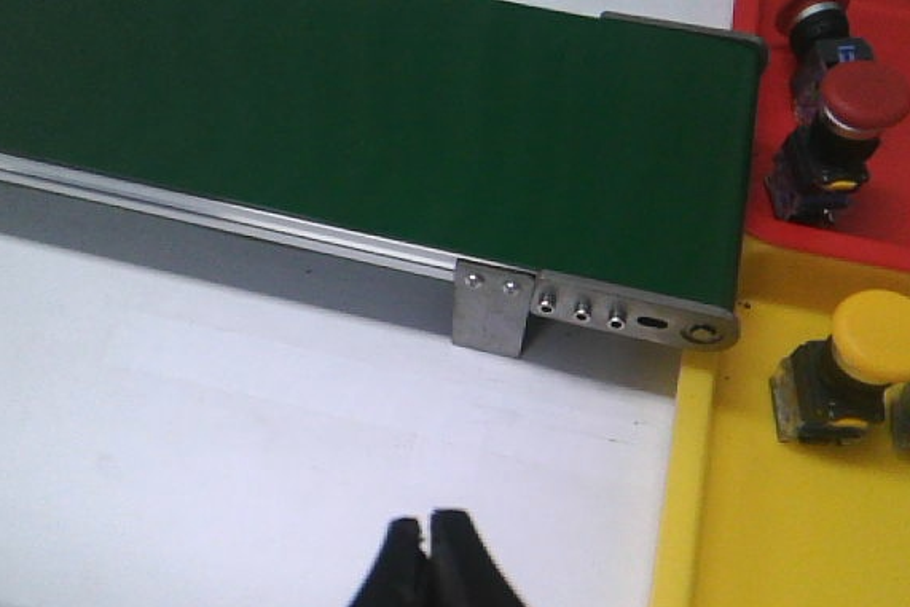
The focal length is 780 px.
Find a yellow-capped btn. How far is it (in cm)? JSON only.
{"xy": [851, 368], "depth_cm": 29.1}
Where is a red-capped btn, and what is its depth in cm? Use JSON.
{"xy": [843, 129], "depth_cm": 34.8}
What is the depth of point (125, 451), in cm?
35.5
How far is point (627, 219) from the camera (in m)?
0.324
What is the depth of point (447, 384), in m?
0.369
